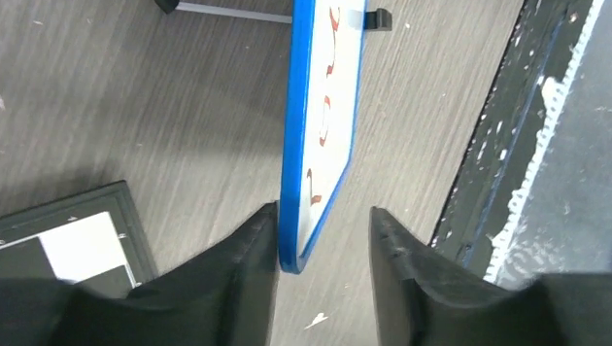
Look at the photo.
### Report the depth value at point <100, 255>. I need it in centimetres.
26.0

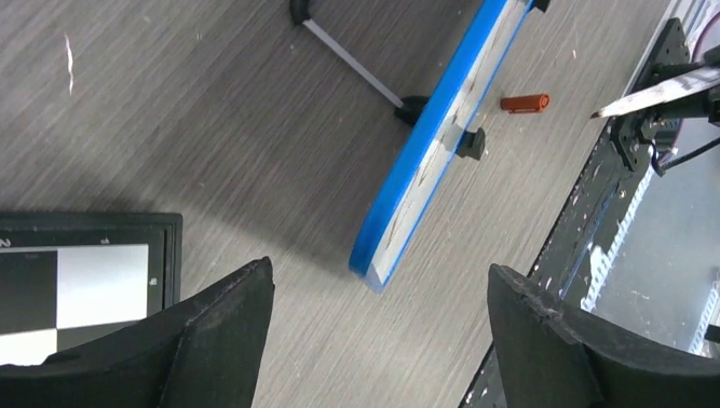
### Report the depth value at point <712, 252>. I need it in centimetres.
73.5

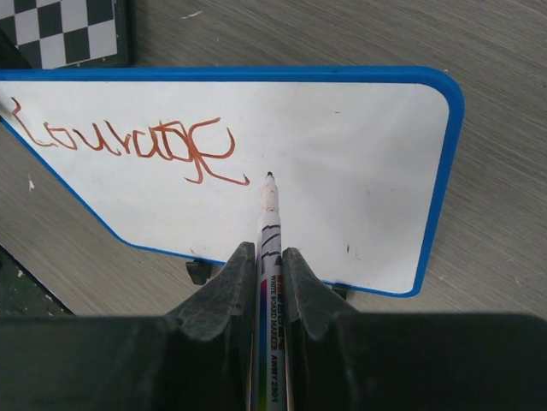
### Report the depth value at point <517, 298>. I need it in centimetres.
29.3

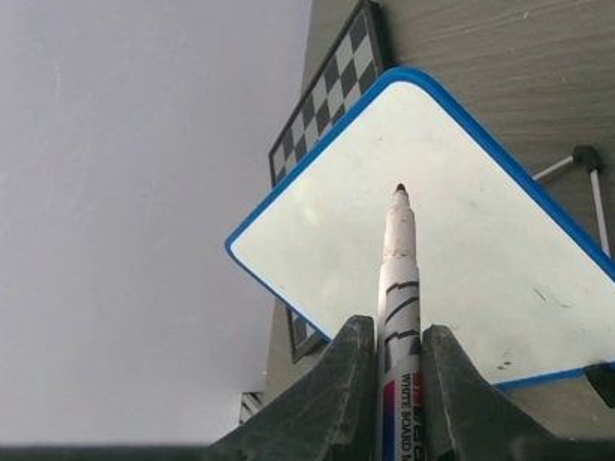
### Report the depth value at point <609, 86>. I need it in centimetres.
40.4

